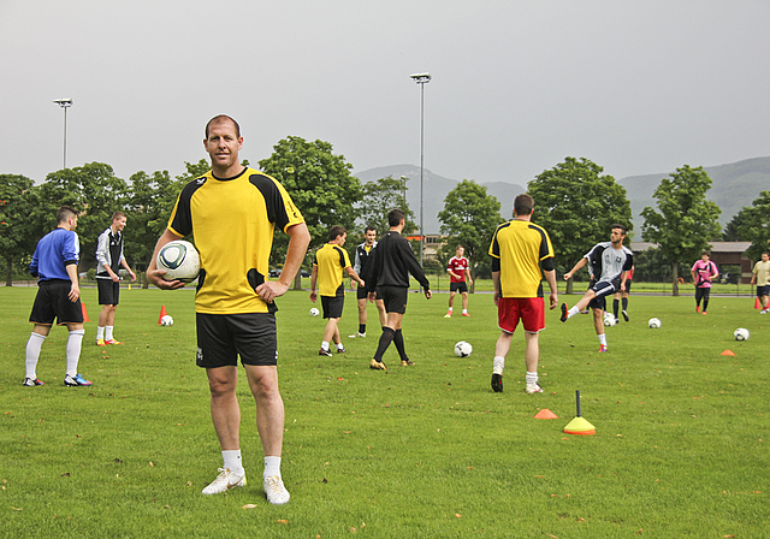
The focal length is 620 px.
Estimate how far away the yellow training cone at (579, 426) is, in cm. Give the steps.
Opposite edges: (564, 428), (595, 428)
True size ≈ 29.4 cm
Size in the image = 595 - 564 = 31 px
Distance = focal length · true size / size in the image = 620 · 29.4 / 31 = 588.0 cm
